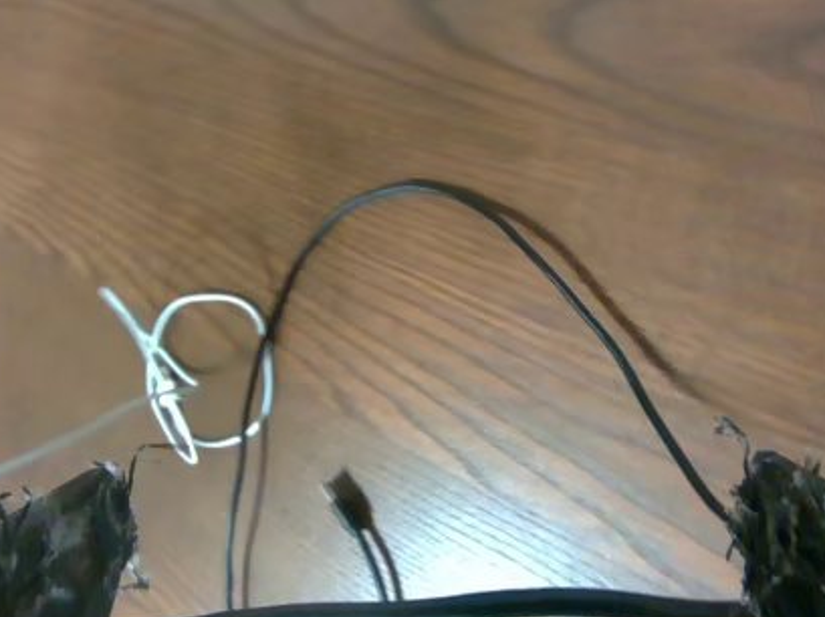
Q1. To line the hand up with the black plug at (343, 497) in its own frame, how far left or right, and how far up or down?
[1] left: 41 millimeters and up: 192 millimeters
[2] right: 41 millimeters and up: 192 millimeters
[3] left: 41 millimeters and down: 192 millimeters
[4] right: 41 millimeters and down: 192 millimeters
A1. [3]

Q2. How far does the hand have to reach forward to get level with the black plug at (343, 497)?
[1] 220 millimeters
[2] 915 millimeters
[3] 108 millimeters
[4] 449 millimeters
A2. [1]

